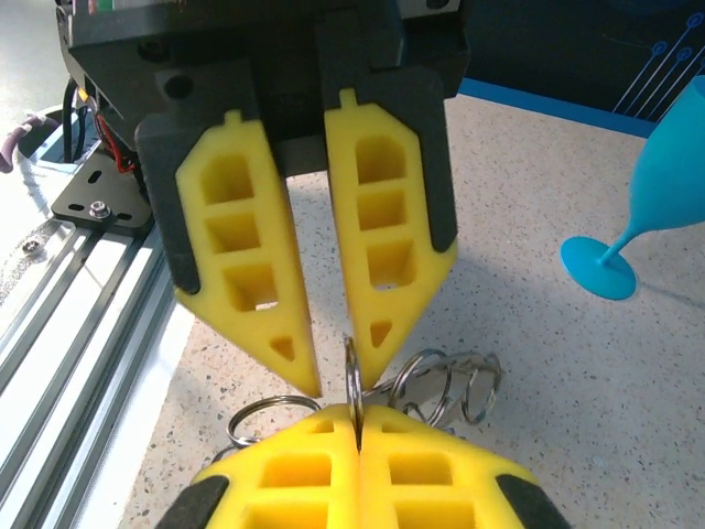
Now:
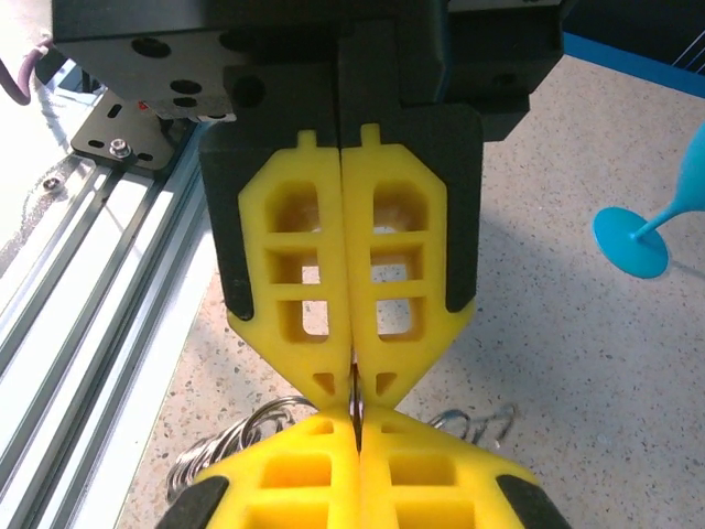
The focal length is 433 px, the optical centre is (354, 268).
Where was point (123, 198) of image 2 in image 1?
[103, 258]
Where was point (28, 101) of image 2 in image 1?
[10, 170]
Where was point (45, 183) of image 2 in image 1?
[25, 246]
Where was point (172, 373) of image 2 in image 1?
[153, 424]
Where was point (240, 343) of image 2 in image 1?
[223, 389]
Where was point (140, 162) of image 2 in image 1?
[119, 221]
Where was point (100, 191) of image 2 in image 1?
[80, 251]
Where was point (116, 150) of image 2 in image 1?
[95, 211]
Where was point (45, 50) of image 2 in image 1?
[29, 127]
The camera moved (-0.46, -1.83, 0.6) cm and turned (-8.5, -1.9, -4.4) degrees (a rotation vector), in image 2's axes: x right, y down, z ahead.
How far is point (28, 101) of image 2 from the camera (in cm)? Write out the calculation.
In image 1: (10, 170)
Lens distortion: small
With the camera's turn undone = (10, 170) rotated by (8.5, 1.9, 4.4) degrees = (28, 76)
Disparity in y = 76 - 101 = -25 px
Pixels from centre = 76 - 268 = -192 px
Depth = (focal length * move down - pixels from centre * move ahead) / disparity = (433 * (-1.83) - (-192) * 0.6) / (-25) = (-792.39 - (-115.2)) / (-25) = -677.19 / (-25) = 27.1 cm
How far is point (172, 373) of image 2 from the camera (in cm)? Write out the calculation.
In image 1: (153, 424)
Lens distortion: small
With the camera's turn undone = (153, 424) rotated by (8.5, 1.9, 4.4) degrees = (169, 339)
Disparity in y = 339 - 373 = -34 px
Pixels from centre = 339 - 268 = 71 px
Depth = (focal length * move down - pixels from centre * move ahead) / disparity = (433 * (-1.83) - 71 * 0.6) / (-34) = (-792.39 - 42.6) / (-34) = -834.99 / (-34) = 24.6 cm
